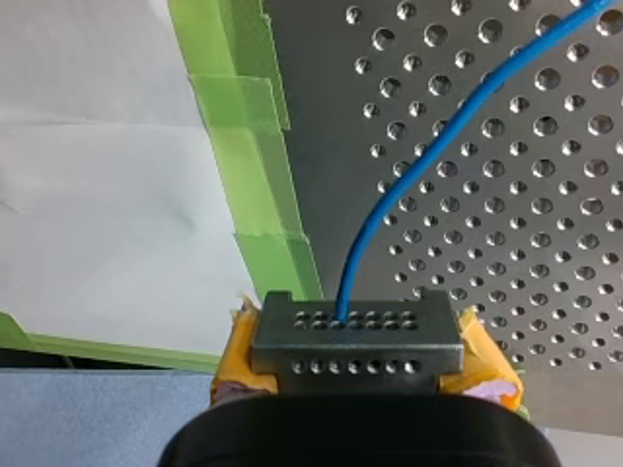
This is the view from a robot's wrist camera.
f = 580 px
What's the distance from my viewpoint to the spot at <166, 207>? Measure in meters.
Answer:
0.339
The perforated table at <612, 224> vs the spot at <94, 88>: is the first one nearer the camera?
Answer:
yep
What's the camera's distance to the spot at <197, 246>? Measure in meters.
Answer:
0.353
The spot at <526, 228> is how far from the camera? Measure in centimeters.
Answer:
27.0
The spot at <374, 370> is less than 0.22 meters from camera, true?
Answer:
yep
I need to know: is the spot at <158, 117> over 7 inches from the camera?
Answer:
yep
